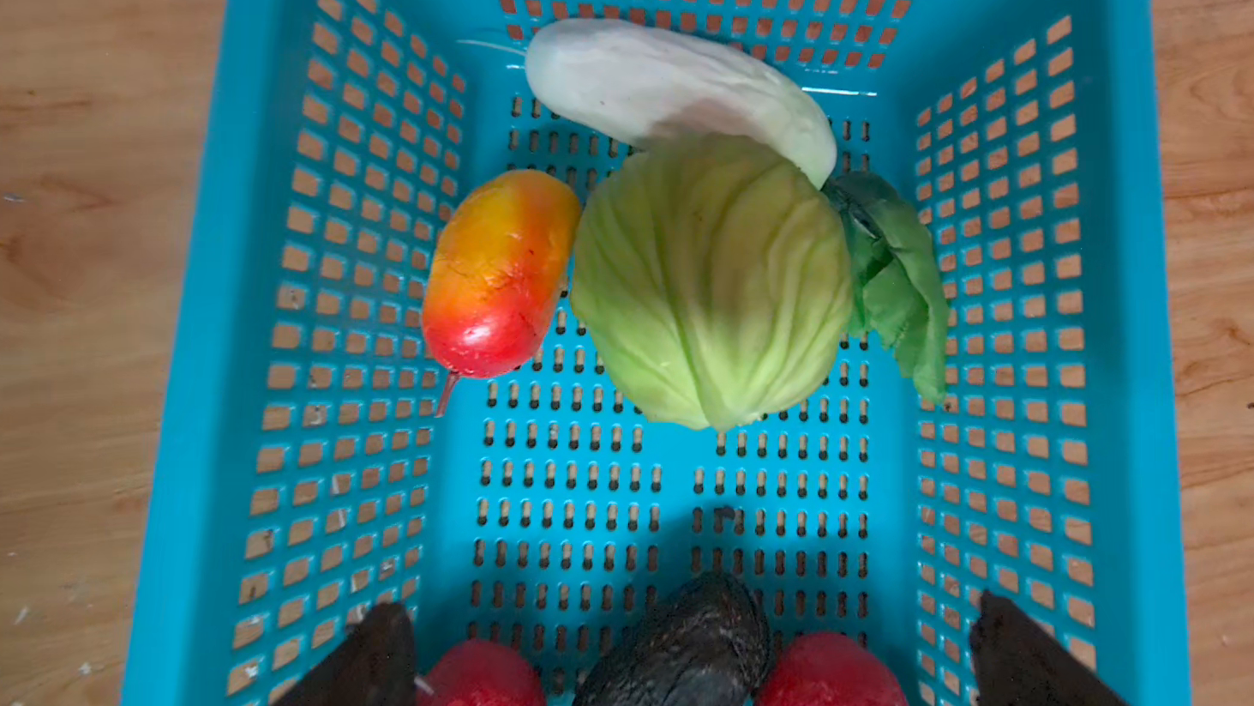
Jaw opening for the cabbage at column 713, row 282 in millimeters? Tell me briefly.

Probably around 91 millimetres.

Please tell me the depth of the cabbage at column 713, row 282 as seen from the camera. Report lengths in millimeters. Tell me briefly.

Looks like 168 millimetres.

